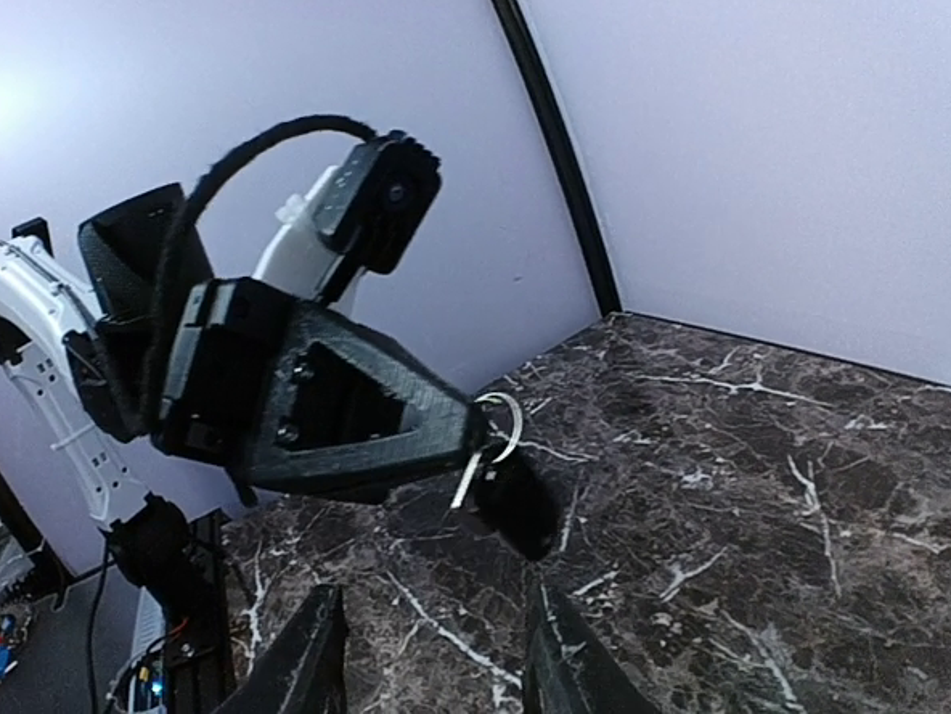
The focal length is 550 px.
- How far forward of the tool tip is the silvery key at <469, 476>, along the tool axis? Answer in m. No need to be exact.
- 0.05 m.
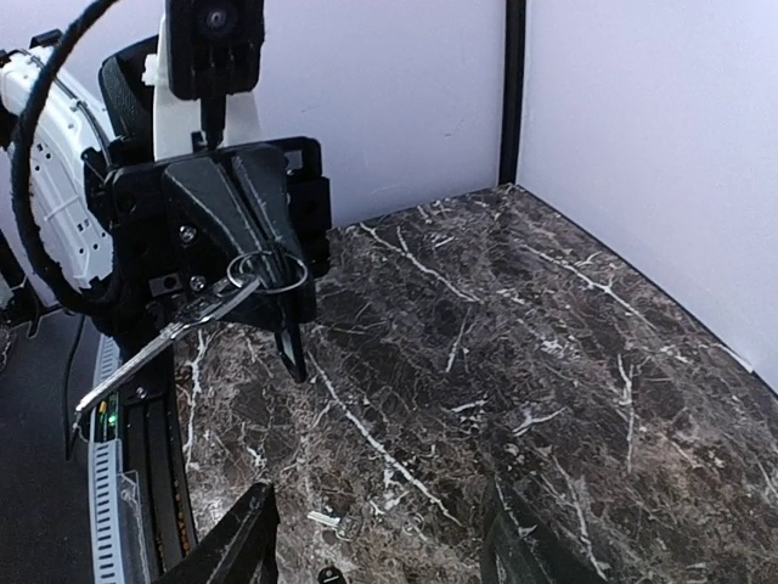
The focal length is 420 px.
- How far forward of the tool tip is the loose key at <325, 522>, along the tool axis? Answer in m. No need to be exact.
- 0.16 m.
